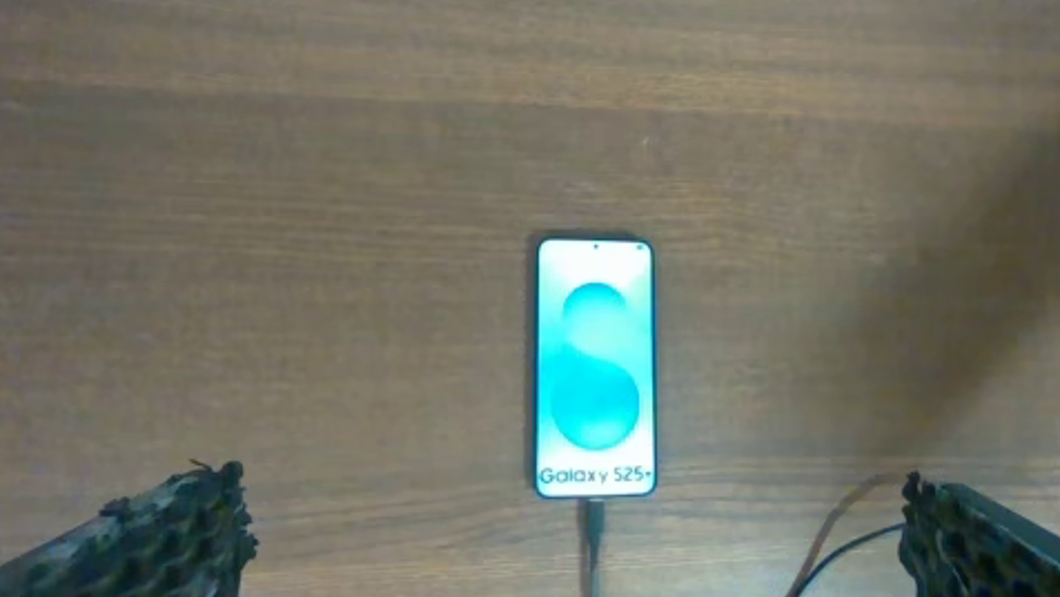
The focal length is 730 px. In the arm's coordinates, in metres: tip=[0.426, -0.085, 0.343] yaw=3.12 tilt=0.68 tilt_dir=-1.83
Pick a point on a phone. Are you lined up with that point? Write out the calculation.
Phone: pixel (597, 361)
Where the gripper would land if lowered vertically: (476, 431)
Gap right in the picture ~ 0.073 m
Gap up in the picture ~ 0.044 m
Picture right, in the arm's axes = (cos(yaw), sin(yaw)) = (cos(3.12), sin(3.12)) = (-1.000, 0.022)
Picture up, in the arm's axes = (-sin(yaw), cos(yaw)) = (-0.022, -1.000)
Move = gap right * picture right + gap up * picture up = 0.073 * (-1.000, 0.022) + 0.044 * (-0.022, -1.000) = (-0.074, -0.042) m
Target = tip + move = (0.426, -0.085) + (-0.074, -0.042) = (0.352, -0.127) m
Length of the move = sqrt((-0.074)**2 + (-0.042)**2) = 0.085 m
Lined up (within 0.02 m)? 0.085 >= 0.02, so no
